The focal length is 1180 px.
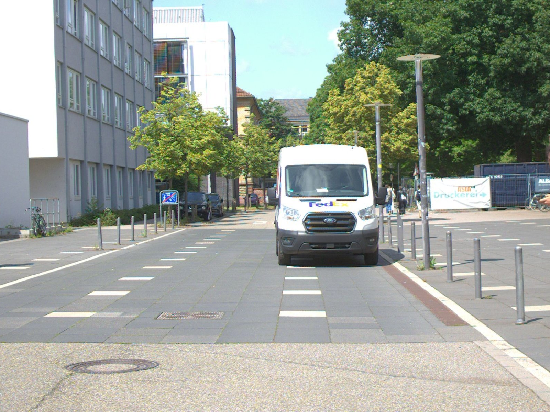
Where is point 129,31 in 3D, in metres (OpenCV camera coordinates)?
(-8.75, -10.41, 70.67)

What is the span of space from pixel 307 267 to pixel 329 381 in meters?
13.3

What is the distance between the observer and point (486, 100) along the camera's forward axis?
69623mm

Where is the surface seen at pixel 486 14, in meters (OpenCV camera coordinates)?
(12.43, -11.17, 69.17)

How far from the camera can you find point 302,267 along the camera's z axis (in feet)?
72.5

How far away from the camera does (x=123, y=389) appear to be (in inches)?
353

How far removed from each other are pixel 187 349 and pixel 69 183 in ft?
142

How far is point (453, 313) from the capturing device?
1403 centimetres

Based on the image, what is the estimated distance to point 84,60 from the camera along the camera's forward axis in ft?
184

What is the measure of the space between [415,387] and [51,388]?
2773mm

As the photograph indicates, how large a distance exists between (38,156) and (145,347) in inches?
1450

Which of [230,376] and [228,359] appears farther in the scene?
[228,359]

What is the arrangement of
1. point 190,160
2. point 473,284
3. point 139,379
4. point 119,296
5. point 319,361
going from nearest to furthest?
point 139,379, point 319,361, point 119,296, point 473,284, point 190,160

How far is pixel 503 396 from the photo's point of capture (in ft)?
27.7

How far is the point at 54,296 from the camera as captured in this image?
16.6m

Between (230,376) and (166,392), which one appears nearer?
(166,392)

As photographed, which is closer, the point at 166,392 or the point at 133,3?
the point at 166,392

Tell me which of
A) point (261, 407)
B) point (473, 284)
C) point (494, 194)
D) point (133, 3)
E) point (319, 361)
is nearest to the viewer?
point (261, 407)

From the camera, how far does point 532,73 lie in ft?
231

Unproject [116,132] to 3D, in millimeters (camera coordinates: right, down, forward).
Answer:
(-8736, -4034, 64793)

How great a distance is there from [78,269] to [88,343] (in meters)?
10.6

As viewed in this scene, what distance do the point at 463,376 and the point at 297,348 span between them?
2.17m

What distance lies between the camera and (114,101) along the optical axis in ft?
215
